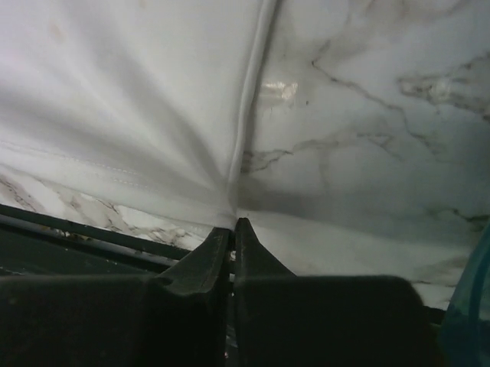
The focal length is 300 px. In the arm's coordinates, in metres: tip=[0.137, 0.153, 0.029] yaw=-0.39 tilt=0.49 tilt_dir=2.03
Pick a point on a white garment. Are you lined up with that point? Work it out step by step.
White garment: pixel (126, 95)
Going straight down, the gripper lands at: (248, 204)
Offset right in the image: about -0.061 m
Offset up in the image: about 0.056 m
Image right, in the arm's axes = (cos(yaw), sin(yaw)) = (cos(-0.39), sin(-0.39)) = (0.925, -0.380)
Image up, in the arm's axes = (-sin(yaw), cos(yaw)) = (0.380, 0.925)
Move = offset right * image right + offset up * image up = -0.061 * (0.925, -0.380) + 0.056 * (0.380, 0.925) = (-0.035, 0.075) m
Goal = tip + move = (0.137, 0.153) + (-0.035, 0.075) = (0.102, 0.228) m
Length of the move = sqrt((-0.035)^2 + 0.075^2) = 0.083 m
Lined up (within 0.02 m)? 0.083 >= 0.02, so no
